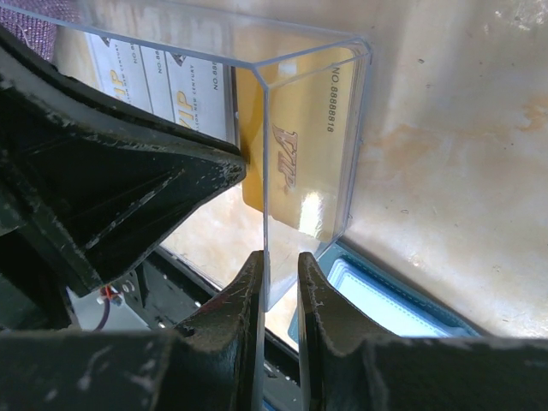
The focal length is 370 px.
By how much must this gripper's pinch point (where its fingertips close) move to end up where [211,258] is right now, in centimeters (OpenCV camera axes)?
(-5.2, 1.9, 13.6)

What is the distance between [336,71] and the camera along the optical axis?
5.16 inches

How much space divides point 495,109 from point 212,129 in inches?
5.09

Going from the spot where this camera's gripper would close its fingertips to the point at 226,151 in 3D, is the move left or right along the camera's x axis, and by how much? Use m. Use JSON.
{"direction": "left", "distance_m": 0.025}

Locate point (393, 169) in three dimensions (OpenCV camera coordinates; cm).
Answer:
(4.9, -1.5, 15.0)

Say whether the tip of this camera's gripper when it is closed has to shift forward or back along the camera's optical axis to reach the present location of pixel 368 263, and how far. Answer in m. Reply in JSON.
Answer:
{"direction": "forward", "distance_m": 0.030}

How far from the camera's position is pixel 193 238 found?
287mm

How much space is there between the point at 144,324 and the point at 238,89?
0.38 m

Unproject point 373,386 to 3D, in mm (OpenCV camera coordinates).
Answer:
(9, 16, 33)

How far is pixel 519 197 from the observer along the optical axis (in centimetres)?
12.3

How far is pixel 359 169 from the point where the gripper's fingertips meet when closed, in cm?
5.2

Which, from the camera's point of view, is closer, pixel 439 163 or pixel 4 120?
pixel 4 120

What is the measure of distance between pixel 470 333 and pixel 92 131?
166mm

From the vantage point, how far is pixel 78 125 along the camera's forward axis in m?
0.10

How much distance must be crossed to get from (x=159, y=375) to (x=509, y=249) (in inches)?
5.51

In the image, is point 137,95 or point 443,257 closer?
point 443,257

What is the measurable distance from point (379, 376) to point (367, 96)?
0.13 meters

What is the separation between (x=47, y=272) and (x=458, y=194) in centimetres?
15.0

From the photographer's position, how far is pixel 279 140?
0.521 ft

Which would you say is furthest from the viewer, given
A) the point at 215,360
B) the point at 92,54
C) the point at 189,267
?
the point at 189,267

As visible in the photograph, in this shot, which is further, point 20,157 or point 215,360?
point 20,157

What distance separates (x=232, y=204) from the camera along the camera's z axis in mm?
234

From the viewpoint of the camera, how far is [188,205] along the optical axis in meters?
0.16

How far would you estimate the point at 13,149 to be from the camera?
101mm

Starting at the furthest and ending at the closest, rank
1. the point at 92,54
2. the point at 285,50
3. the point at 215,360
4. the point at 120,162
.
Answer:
the point at 92,54 → the point at 285,50 → the point at 120,162 → the point at 215,360

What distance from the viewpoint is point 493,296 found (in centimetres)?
14.5

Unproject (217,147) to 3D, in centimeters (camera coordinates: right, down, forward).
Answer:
(-2.4, -2.5, 16.3)
